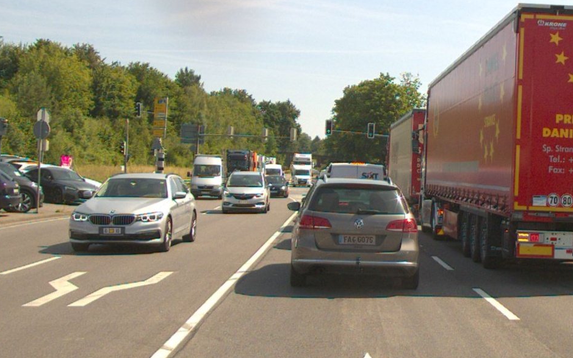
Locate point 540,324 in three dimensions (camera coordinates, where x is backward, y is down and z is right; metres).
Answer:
(-10.34, 1.48, 2.71)

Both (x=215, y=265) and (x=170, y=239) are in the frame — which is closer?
(x=215, y=265)

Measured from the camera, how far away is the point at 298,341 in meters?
8.99

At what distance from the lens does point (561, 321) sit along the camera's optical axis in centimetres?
1034

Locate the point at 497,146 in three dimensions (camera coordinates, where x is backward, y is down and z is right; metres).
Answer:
(-16.00, -0.51, 3.47)

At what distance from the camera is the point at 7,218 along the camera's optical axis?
29688mm

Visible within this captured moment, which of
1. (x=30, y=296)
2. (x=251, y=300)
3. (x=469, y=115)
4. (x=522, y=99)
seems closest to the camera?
(x=251, y=300)

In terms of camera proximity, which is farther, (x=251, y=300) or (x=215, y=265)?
(x=215, y=265)

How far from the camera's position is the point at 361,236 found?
12.8 m

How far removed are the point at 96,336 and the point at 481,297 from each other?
5365 millimetres

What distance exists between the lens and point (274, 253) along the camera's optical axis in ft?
61.8

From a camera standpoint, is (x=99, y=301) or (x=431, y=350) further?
(x=99, y=301)

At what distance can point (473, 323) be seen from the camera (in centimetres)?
1021

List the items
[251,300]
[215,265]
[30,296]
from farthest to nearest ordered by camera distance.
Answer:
[215,265] > [30,296] > [251,300]

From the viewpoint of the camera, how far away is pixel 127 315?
1080 cm

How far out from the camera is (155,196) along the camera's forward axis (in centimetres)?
2098

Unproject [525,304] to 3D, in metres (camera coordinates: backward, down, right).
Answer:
(-11.92, 1.47, 2.93)

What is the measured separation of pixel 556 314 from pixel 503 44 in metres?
6.06

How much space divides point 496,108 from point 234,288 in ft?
18.9

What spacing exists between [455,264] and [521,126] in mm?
3781

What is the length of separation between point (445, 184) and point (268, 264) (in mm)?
8215

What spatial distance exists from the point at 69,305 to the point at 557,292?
6580 millimetres

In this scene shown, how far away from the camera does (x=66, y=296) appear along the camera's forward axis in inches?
489
